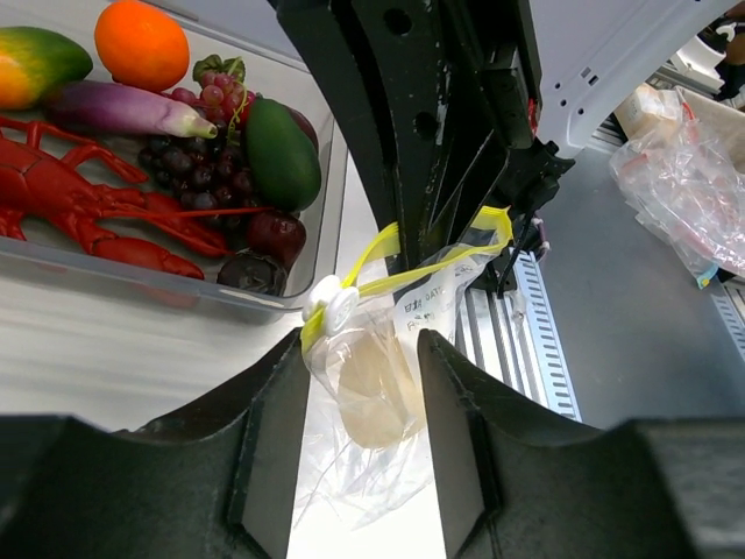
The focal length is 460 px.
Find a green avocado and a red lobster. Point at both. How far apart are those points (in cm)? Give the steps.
Green avocado: at (281, 151), depth ≈ 38.0 cm
Red lobster: at (42, 185), depth ≈ 34.0 cm
Gap in the image plane ≈ 17.7 cm
Depth gap = 38.0 - 34.0 = 4.0 cm
Distance = √(gap in the image plane² + depth gap²) = √(17.7² + 4.0²) = 18.1 cm
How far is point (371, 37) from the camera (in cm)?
12.3
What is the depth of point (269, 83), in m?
0.478
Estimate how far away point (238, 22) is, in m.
0.457
